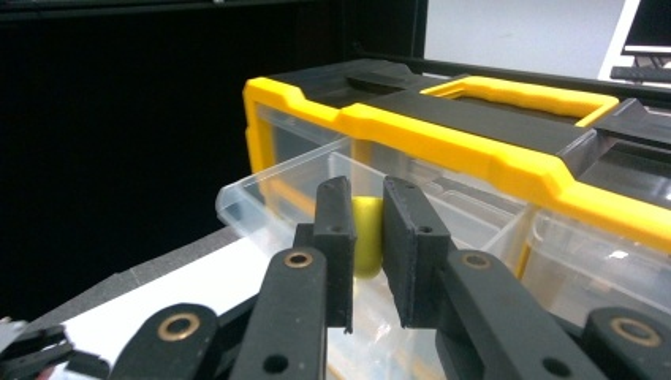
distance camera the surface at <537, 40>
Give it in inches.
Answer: 55.5 inches.
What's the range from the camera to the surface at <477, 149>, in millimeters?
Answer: 163 millimeters.
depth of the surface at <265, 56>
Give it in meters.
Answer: 1.306 meters.
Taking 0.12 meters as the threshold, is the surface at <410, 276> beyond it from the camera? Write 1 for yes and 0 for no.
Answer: 0
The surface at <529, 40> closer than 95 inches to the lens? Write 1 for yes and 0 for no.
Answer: 1
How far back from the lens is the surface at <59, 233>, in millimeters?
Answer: 1151 millimeters.
